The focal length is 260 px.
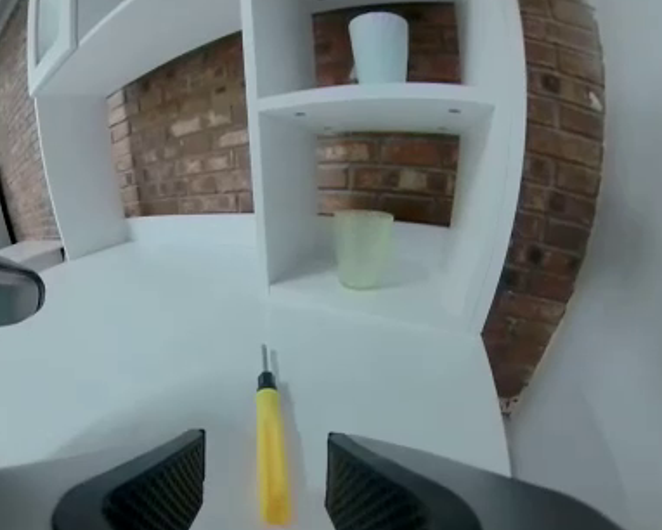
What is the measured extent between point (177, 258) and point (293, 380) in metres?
0.47

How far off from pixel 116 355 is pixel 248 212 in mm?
549

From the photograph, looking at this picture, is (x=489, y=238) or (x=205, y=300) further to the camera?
(x=205, y=300)

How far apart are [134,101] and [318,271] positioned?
34.38 inches

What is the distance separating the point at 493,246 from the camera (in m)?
0.28

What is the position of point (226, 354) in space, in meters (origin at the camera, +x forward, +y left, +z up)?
(0.242, 0.106, -0.090)

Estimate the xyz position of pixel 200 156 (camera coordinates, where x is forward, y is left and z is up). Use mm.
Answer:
(689, 361, 328)

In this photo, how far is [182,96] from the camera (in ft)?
2.09

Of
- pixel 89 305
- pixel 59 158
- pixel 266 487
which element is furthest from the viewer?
pixel 59 158

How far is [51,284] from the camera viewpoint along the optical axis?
39.7 cm

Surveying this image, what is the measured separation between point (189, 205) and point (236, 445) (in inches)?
30.68

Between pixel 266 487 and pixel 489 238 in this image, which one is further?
pixel 489 238

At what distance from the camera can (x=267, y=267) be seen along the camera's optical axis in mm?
365

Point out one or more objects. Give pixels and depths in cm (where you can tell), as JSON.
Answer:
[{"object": "screwdriver", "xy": [272, 459], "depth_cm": 12.8}, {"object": "pale green cup", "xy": [364, 248], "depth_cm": 35.2}, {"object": "white cup", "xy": [378, 49]}]

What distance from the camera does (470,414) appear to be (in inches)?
7.61

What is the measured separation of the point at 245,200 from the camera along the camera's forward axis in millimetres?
697

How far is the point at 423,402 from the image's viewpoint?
0.20 meters

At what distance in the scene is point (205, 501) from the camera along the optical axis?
10.6 cm
